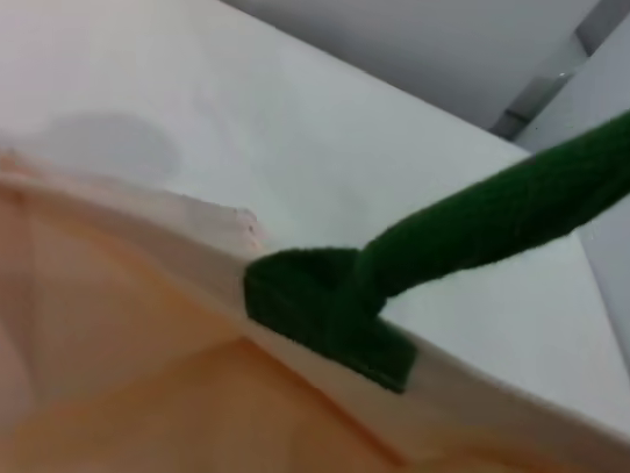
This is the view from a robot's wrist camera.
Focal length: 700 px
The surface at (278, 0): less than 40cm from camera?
no
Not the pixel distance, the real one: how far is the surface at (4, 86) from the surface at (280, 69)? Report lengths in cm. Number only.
17.0
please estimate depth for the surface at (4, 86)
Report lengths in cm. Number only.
33.8
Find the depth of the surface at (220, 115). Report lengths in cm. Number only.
39.4
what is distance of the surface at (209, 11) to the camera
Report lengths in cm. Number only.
45.1
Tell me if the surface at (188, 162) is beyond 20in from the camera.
no
